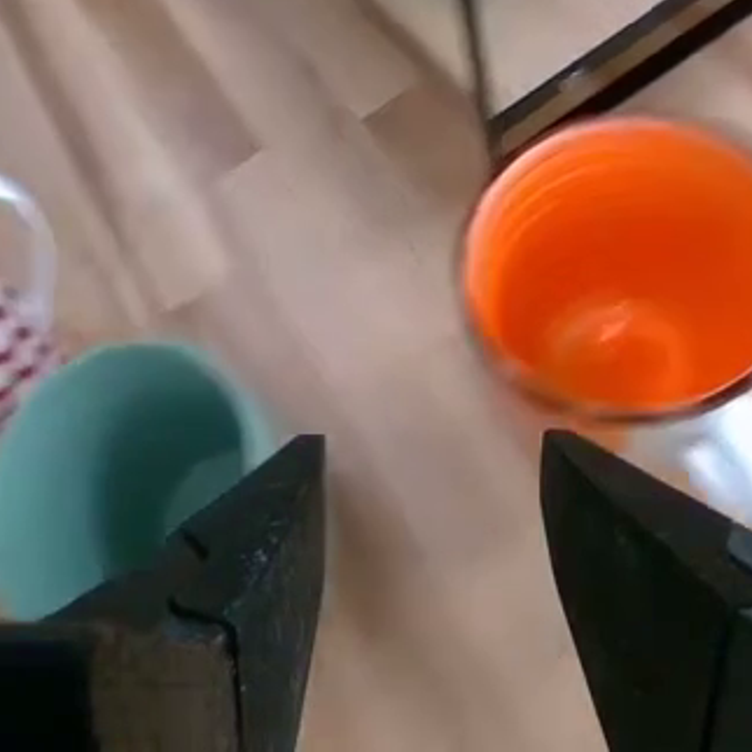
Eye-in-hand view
- If a vertical line is drawn on the image halfway between the white handle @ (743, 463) and the pale green matte mug @ (136, 435), is the pale green matte mug @ (136, 435) to its right or left?
= left
- To get the orange mug @ (636, 248) out of the picture by the longest sideways route, do I slide it left or right?
= left
- Shifting the gripper to the camera's left: is that moving closer to the pale green matte mug @ (136, 435)?
= yes
- To grab the white handle, should the gripper head left or right in the camera's view?
= right
- If a horizontal line sweeps up the photo from its bottom edge, which would it touch first, the white handle or the orange mug @ (636, 248)?
= the white handle
- Suppose someone pokes the orange mug @ (636, 248) so it slides right in the picture; does it go away from the centre or toward the centre of the frame?
= away from the centre
